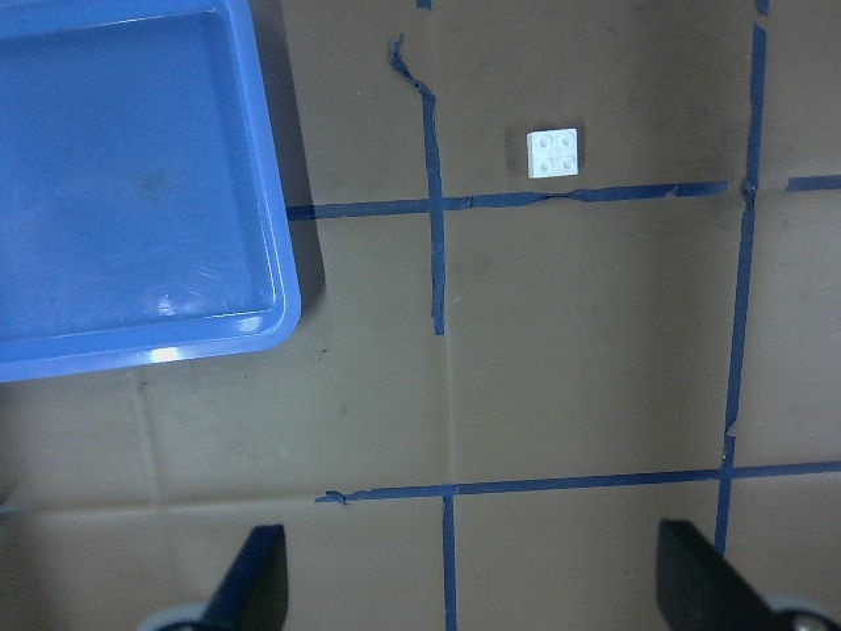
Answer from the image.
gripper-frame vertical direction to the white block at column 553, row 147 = up
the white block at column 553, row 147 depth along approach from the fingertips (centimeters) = 29
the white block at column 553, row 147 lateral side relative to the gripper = right
